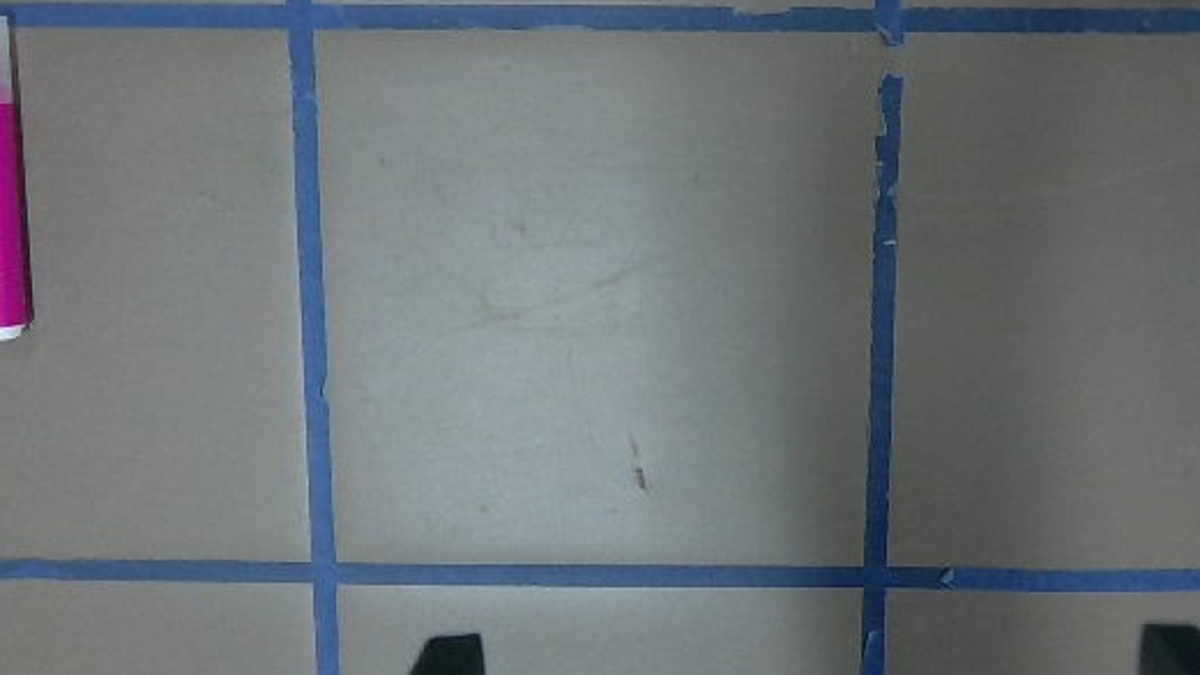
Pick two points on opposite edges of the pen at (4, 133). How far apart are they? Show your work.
Physical size ≈ 13.1 cm
Edge pixels: (4, 19), (4, 339)
Size in the image = 339 − 19 = 320 px
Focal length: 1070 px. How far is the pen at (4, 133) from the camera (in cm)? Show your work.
Depth = focal length × physical size ÷ size in the image = 1070 × 13.1 ÷ 320 = 43.8 cm
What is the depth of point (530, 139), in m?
0.44
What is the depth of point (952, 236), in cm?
44.7
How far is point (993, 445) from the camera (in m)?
0.46
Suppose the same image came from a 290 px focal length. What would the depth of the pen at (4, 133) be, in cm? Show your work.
Depth = focal length × physical size ÷ size in the image = 290 × 13.1 ÷ 320 = 11.9 cm
